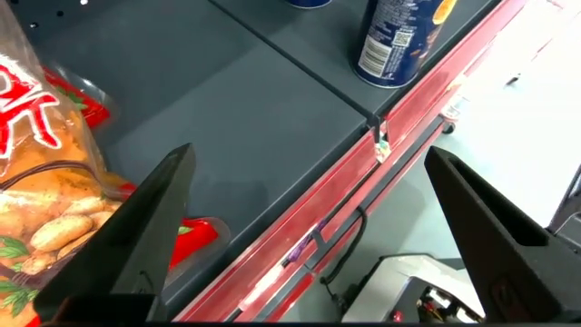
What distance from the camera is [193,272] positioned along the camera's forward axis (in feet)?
0.672

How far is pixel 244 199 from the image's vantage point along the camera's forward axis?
0.232 m

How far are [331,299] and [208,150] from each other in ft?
3.001

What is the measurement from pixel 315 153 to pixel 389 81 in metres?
0.104

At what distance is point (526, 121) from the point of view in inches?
54.58

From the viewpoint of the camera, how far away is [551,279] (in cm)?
7.1

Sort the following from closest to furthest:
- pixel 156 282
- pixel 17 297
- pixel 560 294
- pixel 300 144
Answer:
pixel 560 294 → pixel 156 282 → pixel 17 297 → pixel 300 144

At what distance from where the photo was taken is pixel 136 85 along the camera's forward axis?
0.929 feet

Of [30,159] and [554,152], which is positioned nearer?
[30,159]

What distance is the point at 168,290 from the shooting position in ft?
0.652

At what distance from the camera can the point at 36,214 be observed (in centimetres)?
15.5

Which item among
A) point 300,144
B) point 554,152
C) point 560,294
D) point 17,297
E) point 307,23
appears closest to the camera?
point 560,294

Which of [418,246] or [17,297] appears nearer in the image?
[17,297]

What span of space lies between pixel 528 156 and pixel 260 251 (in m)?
1.520

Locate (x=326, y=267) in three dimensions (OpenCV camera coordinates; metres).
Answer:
(0.130, 0.341, 1.048)

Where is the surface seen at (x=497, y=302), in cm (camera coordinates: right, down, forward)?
(6.0, 3.8, 8.6)

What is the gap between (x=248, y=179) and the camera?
24.0cm

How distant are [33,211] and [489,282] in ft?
0.663

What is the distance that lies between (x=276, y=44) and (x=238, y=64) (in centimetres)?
4.7

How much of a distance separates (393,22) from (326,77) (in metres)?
0.078

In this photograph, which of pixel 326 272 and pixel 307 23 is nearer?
pixel 307 23

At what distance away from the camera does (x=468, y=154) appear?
1.270m

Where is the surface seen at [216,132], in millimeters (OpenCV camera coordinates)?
(-63, -33, 261)
